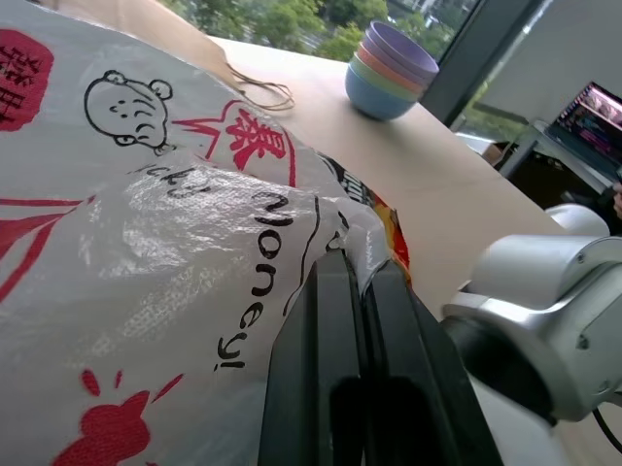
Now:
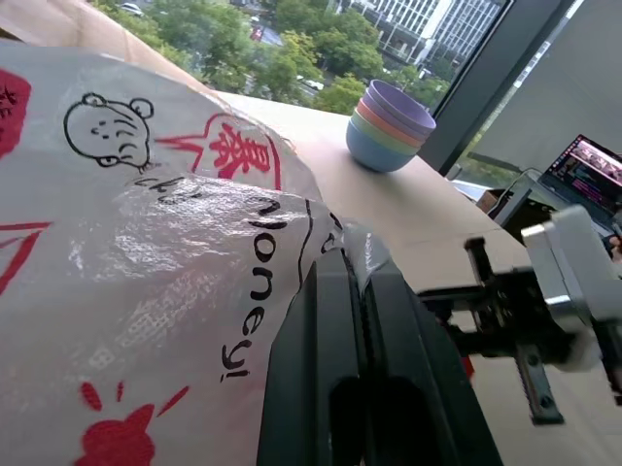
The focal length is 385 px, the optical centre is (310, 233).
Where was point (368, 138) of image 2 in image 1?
[368, 84]
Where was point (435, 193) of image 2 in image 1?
[438, 143]
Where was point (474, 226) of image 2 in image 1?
[478, 176]
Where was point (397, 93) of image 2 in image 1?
[398, 35]
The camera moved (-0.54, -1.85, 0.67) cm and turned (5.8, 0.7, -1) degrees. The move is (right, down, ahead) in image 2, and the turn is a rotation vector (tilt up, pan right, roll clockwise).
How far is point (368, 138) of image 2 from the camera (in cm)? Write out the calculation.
Same point in image 1: (368, 84)
Lens distortion: small
With the camera's turn undone = (368, 84) rotated by (-5.8, -0.7, 1) degrees = (364, 128)
Disparity in y = 128 - 138 = -10 px
Pixels from centre = 128 - 233 = -105 px
Depth = (focal length * move down - pixels from centre * move ahead) / disparity = (385 * (-1.85) - (-105) * 0.67) / (-10) = (-712.25 - (-70.35)) / (-10) = -641.9 / (-10) = 64.2 cm
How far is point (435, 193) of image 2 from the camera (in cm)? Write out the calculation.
Same point in image 1: (438, 143)
Lens distortion: small
With the camera's turn undone = (438, 143) rotated by (-5.8, -0.7, 1) degrees = (432, 186)
Disparity in y = 186 - 193 = -7 px, too small to triangulate
Depth by eye: about 74.5 cm
